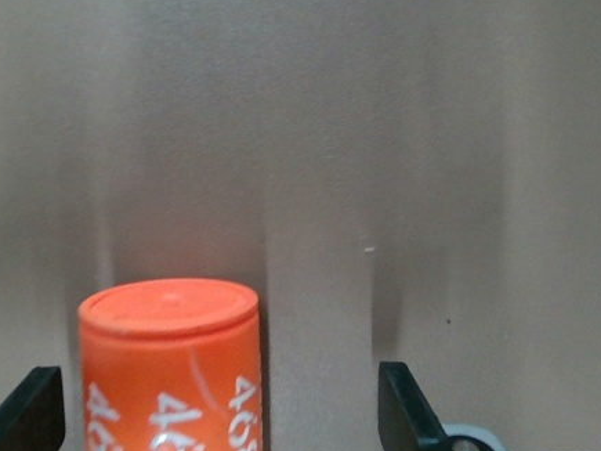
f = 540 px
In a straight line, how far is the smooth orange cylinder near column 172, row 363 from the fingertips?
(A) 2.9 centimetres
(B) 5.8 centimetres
(B)
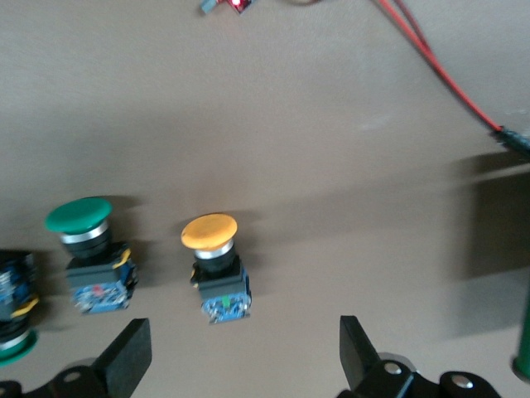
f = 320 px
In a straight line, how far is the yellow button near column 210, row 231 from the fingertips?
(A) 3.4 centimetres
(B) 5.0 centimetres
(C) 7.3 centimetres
(C)
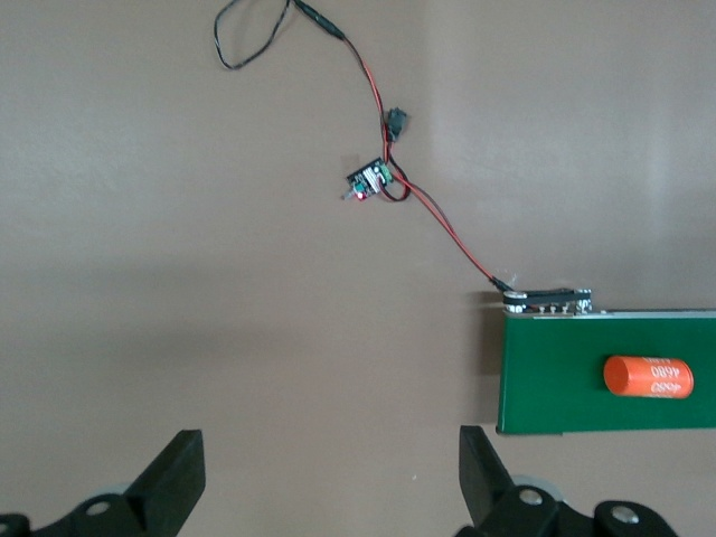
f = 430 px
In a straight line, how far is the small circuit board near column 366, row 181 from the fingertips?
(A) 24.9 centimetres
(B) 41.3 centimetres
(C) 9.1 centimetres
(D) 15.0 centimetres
(B)
